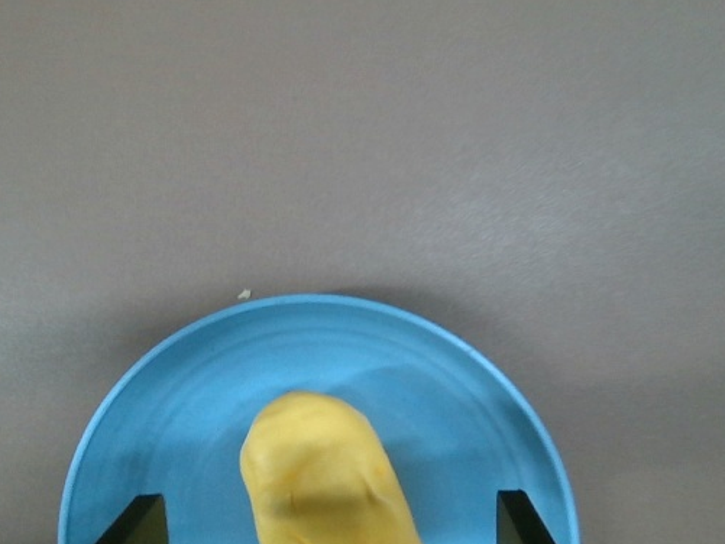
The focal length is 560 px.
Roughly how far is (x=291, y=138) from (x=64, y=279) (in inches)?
4.44

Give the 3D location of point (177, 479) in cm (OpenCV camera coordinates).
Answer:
(-7.6, 8.5, 22.6)

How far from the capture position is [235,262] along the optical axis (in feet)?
0.762

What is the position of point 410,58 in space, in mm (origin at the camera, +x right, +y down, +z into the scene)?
(19, -86, 230)

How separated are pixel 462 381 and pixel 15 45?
9.11 inches

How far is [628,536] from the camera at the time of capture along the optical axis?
0.220m

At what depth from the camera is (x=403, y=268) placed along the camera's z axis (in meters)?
0.228

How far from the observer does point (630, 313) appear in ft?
0.729

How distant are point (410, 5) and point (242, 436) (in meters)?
0.188

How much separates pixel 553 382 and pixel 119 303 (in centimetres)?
18.2

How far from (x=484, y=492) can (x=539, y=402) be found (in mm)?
42

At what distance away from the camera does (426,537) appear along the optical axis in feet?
0.732

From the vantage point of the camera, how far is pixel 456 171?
0.747ft

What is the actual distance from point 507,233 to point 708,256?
8.1 centimetres

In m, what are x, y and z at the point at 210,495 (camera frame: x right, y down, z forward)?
(-0.062, 0.092, 0.226)

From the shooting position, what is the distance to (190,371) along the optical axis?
0.221m

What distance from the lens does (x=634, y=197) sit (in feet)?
0.733

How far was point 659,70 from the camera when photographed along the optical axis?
8.82 inches
